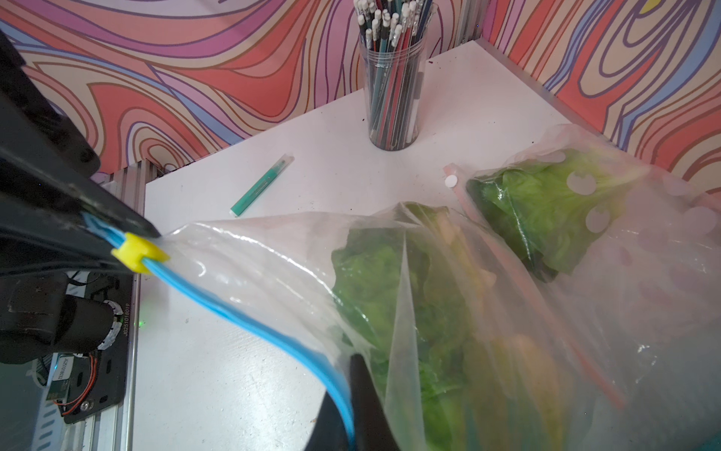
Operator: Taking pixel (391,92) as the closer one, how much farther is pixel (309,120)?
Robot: About 14.6 centimeters.
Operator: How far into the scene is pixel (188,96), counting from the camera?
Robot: About 44.6 centimeters.
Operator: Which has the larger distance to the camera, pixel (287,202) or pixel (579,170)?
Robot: Pixel (287,202).
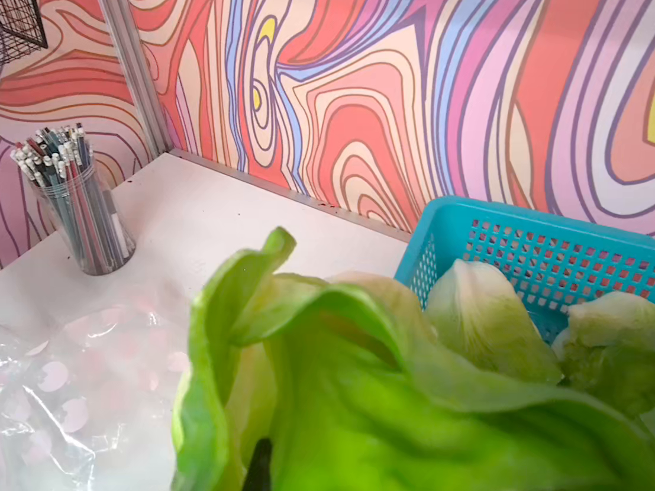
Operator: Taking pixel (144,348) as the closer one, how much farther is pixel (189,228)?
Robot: About 14.6 centimeters.
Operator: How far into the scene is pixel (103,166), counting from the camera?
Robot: About 70.6 centimeters.
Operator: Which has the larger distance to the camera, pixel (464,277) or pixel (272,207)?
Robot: Pixel (272,207).
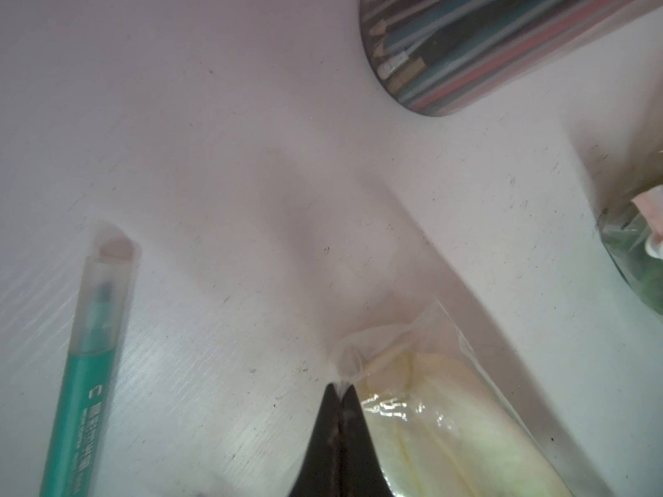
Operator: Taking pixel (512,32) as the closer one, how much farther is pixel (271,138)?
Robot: About 3.9 centimeters.
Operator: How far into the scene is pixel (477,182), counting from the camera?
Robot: About 16.8 centimeters.
